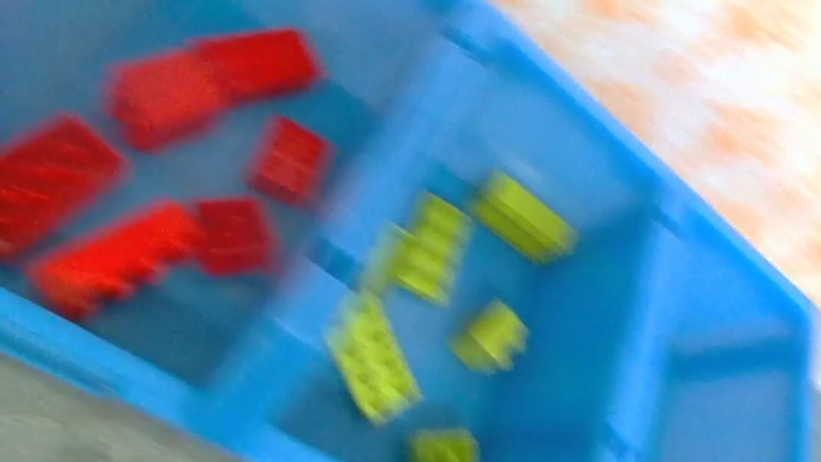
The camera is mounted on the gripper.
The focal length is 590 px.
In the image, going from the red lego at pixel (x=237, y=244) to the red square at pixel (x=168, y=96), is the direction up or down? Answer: up
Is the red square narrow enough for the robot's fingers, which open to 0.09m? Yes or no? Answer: yes
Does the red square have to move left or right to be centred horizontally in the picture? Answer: right
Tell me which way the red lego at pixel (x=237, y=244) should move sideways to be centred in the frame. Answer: right
